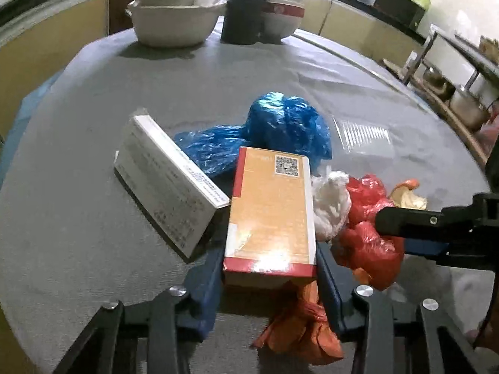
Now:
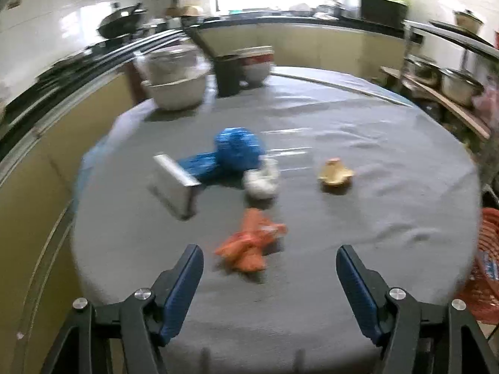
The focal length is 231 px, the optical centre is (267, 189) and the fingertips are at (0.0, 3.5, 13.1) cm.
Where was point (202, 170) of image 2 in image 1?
[226, 163]
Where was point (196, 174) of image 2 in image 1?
[214, 172]
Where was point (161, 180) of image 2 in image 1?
[140, 165]
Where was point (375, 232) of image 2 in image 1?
[442, 280]
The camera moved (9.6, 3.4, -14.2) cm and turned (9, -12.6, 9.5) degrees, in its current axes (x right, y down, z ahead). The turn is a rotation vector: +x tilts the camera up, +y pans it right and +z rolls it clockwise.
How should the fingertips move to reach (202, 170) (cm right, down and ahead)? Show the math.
In image 1: (226, 163)
Lens distortion: small
Without the rotation = (226, 163) rotated by (-9, 12.6, -9.5) degrees = (277, 202)
Shift in x = 277 - 202 = 75 px
Pixels from centre = 277 - 267 = 10 px
Depth = (focal length × move right - pixels from centre × move ahead) / shift = (231 × 9.6 - 10 × (-14.2)) / 75 = (2217.6 - (-142)) / 75 = 2359.6 / 75 = 31.5 cm
Right of the camera ≈ -9.1 cm
Down from the camera ≈ -2.6 cm
Offset = (right, down, depth) - fingertips = (-9.1, -2.6, 31.5) - (0.0, 3.5, 13.1) = (-9.1, -6.1, 18.4) cm
Between the fingers? no
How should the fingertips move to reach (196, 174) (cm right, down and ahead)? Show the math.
In image 1: (214, 172)
Lens distortion: small
Without the rotation = (214, 172) rotated by (-9, 12.6, -9.5) degrees = (266, 213)
Shift in x = 266 - 196 = 70 px
Pixels from centre = 266 - 267 = -1 px
Depth = (focal length × move right - pixels from centre × move ahead) / shift = (231 × 9.6 - (-1) × (-14.2)) / 70 = (2217.6 - 14.2) / 70 = 2203.4 / 70 = 31.5 cm
Right of the camera ≈ -10.0 cm
Down from the camera ≈ -2.1 cm
Offset = (right, down, depth) - fingertips = (-10.0, -2.1, 31.5) - (0.0, 3.5, 13.1) = (-10.0, -5.6, 18.4) cm
Between the fingers? no
